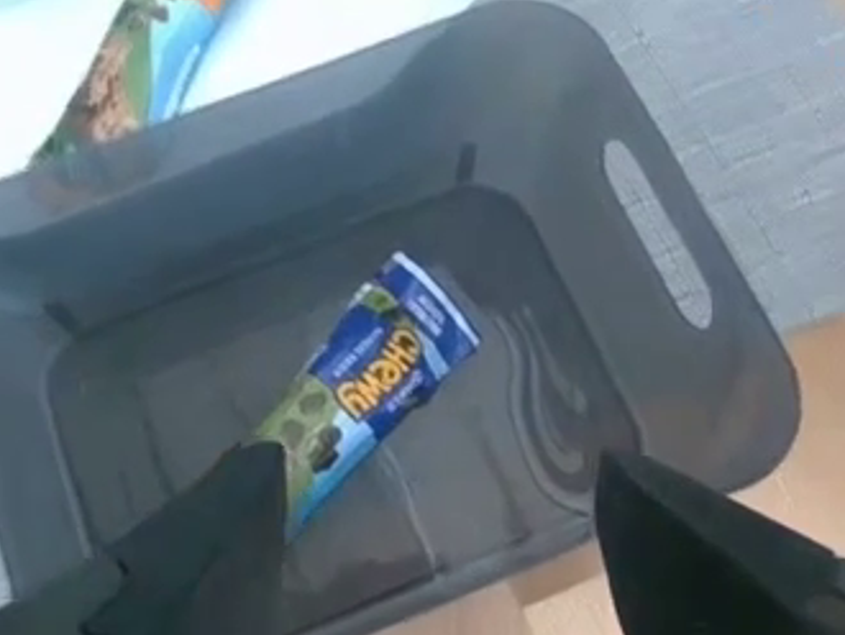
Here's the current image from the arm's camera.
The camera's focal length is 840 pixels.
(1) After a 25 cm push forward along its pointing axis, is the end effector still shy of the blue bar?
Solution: No.
